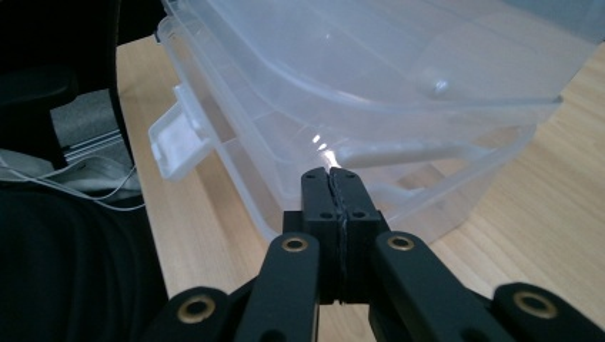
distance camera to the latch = 25.8 cm.
